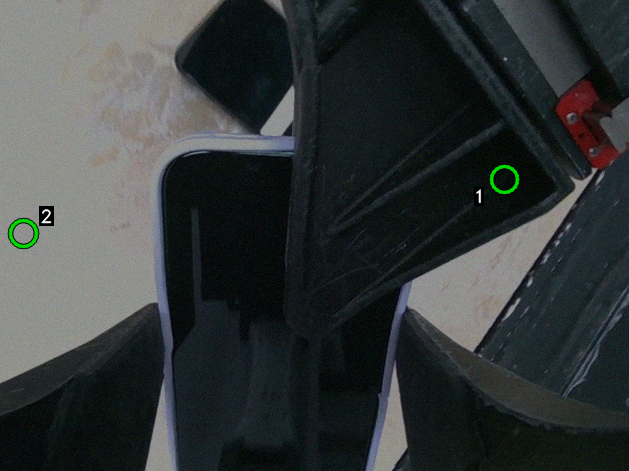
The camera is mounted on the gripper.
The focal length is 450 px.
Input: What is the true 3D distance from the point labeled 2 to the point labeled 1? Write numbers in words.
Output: Twenty-seven centimetres
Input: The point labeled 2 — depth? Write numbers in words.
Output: Twenty-six centimetres
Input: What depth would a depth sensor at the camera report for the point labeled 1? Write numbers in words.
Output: Ten centimetres
